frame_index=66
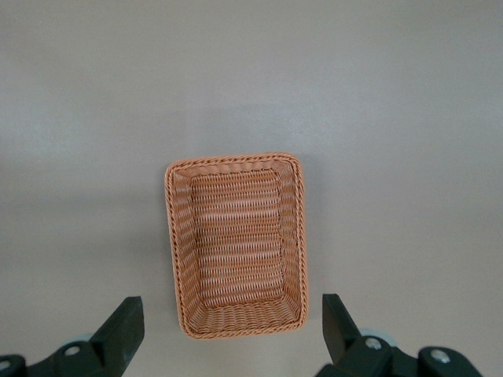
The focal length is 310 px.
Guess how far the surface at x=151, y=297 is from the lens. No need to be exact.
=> 620 millimeters
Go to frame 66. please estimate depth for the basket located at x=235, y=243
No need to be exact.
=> 609 millimeters
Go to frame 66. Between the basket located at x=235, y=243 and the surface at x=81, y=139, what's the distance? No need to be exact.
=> 358 millimeters
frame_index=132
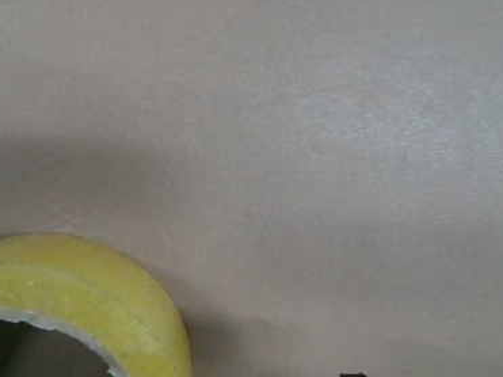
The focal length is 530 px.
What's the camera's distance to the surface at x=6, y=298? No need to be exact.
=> 146 millimeters
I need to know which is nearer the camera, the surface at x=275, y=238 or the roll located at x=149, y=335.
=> the roll located at x=149, y=335
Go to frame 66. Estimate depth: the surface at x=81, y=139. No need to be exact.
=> 580 millimeters
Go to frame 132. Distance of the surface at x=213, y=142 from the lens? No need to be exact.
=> 198 millimeters
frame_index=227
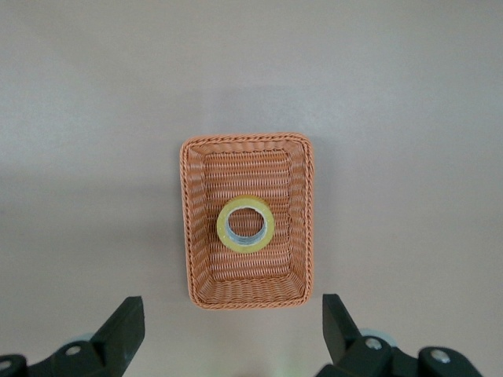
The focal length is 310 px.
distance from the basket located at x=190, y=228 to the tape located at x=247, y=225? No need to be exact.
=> 120 millimeters
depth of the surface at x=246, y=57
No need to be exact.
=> 590 millimeters
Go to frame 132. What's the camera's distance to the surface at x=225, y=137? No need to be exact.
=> 199 millimeters
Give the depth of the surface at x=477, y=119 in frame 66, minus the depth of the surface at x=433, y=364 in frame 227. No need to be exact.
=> 511 millimeters
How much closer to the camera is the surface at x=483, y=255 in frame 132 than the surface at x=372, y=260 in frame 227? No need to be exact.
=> 434 millimeters
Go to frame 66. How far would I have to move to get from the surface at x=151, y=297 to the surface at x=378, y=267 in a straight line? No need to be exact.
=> 474 millimeters
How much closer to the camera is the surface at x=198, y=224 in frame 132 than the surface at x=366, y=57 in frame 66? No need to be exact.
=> 382 millimeters
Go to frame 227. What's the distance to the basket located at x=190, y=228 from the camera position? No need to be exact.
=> 582 millimeters
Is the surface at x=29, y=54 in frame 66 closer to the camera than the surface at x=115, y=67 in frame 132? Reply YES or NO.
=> NO
